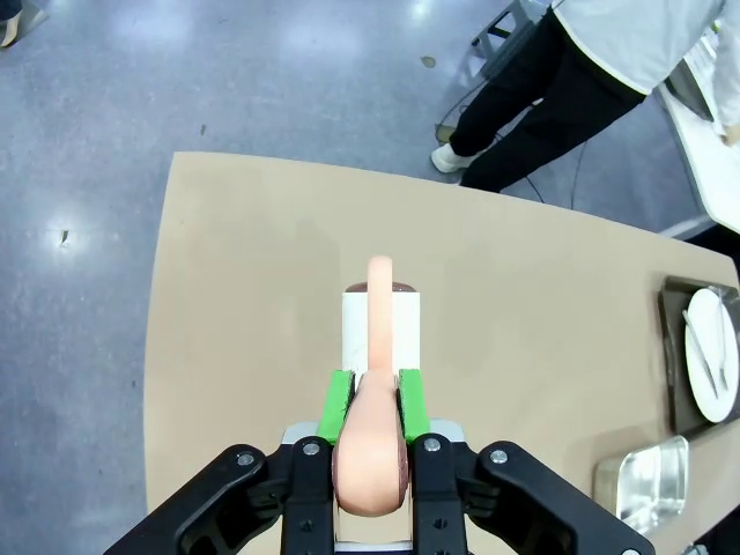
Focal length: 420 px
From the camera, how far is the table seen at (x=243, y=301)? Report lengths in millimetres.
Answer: Looks like 383mm.
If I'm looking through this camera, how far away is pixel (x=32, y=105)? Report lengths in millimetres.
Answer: I'd say 1079mm.
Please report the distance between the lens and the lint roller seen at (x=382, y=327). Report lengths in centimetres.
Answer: 16.3cm.
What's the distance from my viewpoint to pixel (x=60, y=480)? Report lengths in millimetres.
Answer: It's roughly 893mm from the lens.
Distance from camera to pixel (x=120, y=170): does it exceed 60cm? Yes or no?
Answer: yes
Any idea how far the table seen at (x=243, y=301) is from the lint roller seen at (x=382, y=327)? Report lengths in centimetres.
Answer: About 25.3cm apart.
